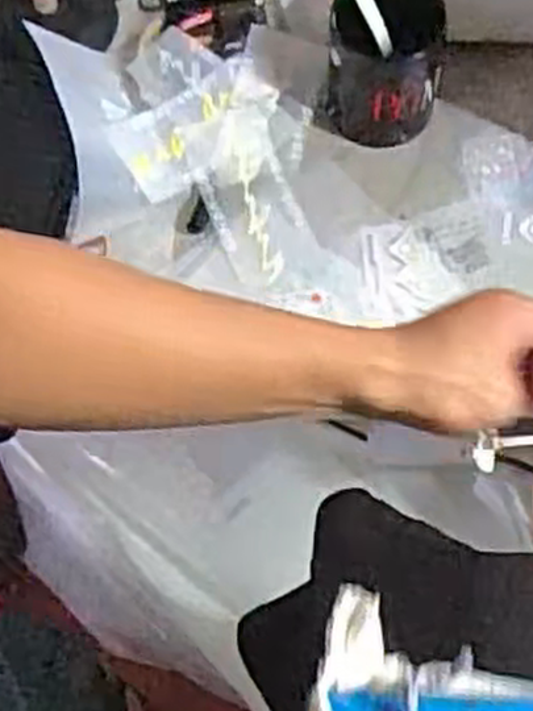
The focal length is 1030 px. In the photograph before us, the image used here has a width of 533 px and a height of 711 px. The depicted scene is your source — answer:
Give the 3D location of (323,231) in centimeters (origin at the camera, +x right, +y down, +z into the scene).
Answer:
(4.1, -9.2, 76.1)

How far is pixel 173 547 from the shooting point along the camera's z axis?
0.929m

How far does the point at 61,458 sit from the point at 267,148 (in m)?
0.352

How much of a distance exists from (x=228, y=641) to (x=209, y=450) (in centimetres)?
17.6

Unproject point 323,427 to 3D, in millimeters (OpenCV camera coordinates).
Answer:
(52, 67, 961)

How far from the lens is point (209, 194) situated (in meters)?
0.766

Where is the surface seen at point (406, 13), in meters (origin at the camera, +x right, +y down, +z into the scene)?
(0.101, -0.249, 0.759)

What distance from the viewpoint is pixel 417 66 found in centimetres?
73.0

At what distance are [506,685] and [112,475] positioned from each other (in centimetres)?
61.3

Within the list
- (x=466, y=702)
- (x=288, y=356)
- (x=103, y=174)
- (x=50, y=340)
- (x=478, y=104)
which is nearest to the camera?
(x=466, y=702)

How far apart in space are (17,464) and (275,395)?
1.615 feet

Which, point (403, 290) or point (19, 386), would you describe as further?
point (403, 290)

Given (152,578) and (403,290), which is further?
(152,578)

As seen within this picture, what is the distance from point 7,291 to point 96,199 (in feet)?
1.092

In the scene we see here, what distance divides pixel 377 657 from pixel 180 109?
51.6cm

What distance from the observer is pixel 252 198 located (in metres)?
0.770

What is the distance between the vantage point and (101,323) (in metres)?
0.459

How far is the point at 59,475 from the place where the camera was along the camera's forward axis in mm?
930

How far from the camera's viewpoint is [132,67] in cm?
81.0

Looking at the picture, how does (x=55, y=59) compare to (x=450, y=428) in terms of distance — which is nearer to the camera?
(x=450, y=428)

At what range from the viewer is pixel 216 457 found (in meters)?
0.959

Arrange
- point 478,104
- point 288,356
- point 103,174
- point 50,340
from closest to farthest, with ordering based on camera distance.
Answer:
point 50,340 < point 288,356 < point 103,174 < point 478,104

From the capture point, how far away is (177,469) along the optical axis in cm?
95.6
